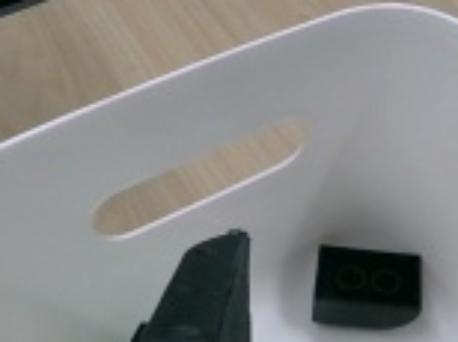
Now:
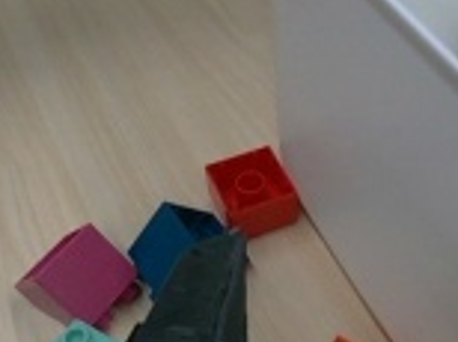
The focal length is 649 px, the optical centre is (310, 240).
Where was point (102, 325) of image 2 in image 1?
out of view
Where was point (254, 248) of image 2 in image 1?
out of view
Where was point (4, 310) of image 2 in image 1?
out of view
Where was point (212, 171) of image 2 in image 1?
out of view
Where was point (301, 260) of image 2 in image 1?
out of view
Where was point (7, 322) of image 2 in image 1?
out of view
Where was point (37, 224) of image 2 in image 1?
out of view
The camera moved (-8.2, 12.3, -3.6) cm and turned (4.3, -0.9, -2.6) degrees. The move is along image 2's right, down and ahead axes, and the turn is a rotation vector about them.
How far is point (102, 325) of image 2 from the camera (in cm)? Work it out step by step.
In image 1: out of view, so can't triangulate
Depth ≈ 26.1 cm
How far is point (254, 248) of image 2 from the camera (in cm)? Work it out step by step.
In image 1: out of view, so can't triangulate
Depth ≈ 28.9 cm
